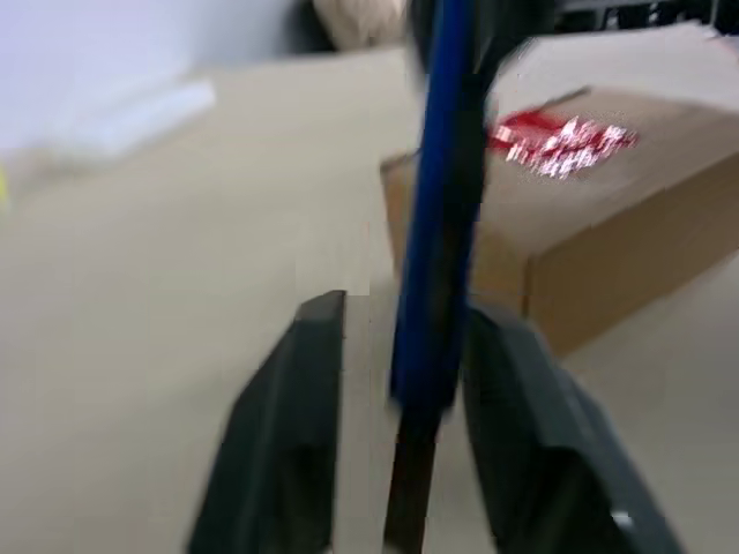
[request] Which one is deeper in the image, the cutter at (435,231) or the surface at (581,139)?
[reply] surface at (581,139)
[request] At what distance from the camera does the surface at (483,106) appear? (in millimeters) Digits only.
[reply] 81
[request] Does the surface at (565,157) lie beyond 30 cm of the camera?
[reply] No
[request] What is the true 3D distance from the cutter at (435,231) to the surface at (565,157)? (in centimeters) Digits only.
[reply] 15
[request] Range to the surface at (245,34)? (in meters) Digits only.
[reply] 0.85
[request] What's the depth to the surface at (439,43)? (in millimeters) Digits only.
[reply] 81
